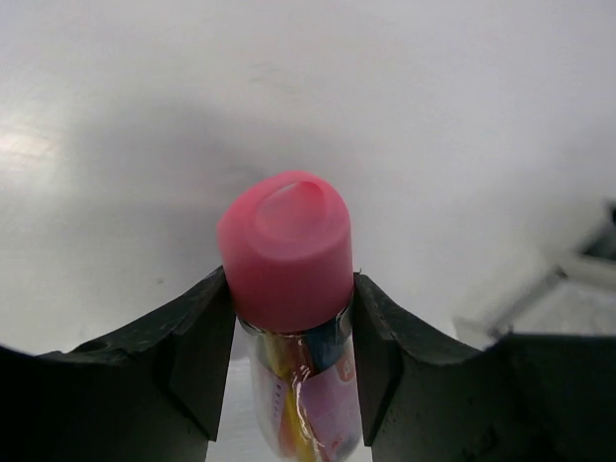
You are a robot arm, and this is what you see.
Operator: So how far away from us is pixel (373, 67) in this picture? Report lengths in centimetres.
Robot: It's about 23.9 cm away.
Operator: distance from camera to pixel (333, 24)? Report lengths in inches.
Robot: Roughly 8.8 in.
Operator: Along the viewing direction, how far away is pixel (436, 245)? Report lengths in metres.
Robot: Depth: 0.285 m.
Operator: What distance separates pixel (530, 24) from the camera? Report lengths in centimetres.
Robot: Close to 30.5 cm.
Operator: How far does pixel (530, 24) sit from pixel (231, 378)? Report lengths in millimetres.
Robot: Looks like 341 mm.
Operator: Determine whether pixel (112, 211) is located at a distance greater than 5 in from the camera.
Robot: yes
